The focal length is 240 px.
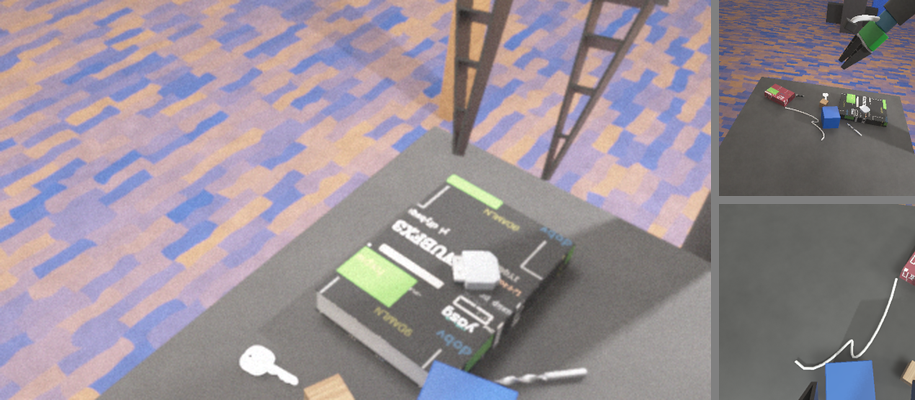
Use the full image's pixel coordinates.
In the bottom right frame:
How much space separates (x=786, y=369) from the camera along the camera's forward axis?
0.392 metres

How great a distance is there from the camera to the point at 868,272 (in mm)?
430

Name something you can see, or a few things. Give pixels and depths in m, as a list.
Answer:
- cube [849, 387]: 0.306 m
- block [914, 373]: 0.328 m

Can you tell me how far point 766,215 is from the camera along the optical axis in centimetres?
51.6

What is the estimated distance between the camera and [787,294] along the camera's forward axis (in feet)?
1.444

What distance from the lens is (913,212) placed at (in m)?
0.464

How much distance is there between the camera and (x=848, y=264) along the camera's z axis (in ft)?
1.453

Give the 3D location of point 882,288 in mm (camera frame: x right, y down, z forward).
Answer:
(117, -25, 415)

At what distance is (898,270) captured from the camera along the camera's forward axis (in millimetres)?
422

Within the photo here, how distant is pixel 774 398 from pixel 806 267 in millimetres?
231

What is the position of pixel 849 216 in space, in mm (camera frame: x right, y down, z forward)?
(68, -177, 483)

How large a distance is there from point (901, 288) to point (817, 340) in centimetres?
17.4

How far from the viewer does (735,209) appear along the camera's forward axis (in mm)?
535
